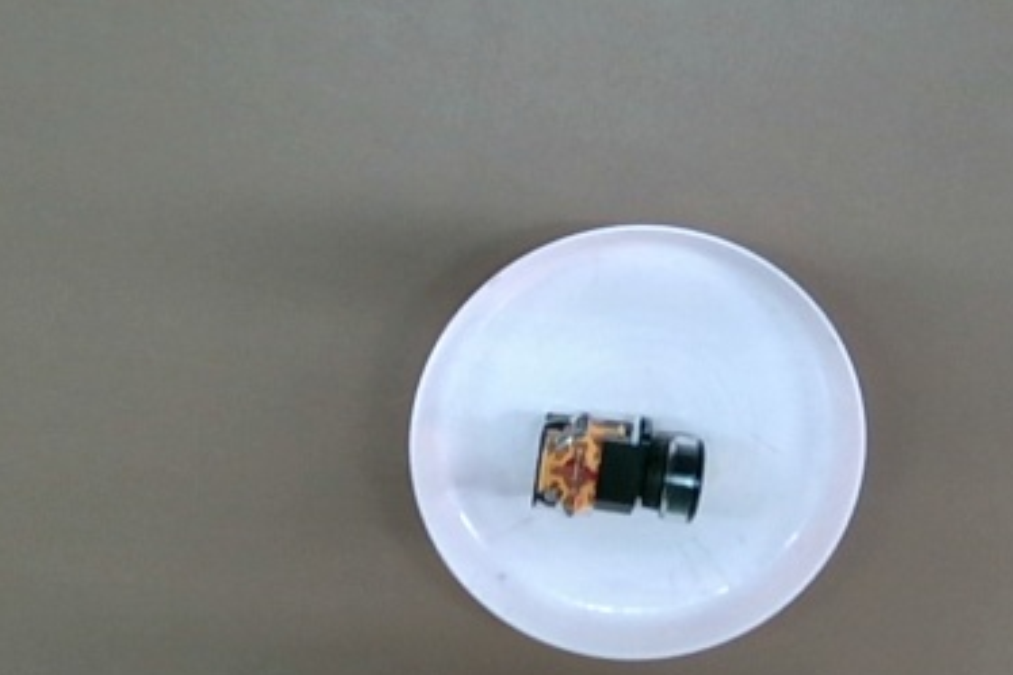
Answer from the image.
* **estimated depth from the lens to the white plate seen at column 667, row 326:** 43.0 centimetres
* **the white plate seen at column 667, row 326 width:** 18.5 centimetres
